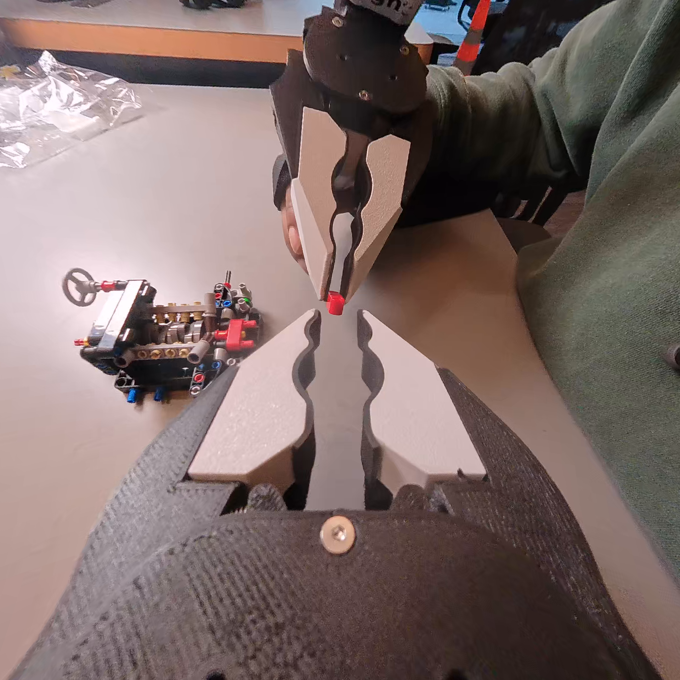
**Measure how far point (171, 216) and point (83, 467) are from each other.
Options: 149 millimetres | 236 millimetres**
236 millimetres

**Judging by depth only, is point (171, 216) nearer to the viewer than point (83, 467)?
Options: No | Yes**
No

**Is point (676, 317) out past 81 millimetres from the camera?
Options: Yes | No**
Yes

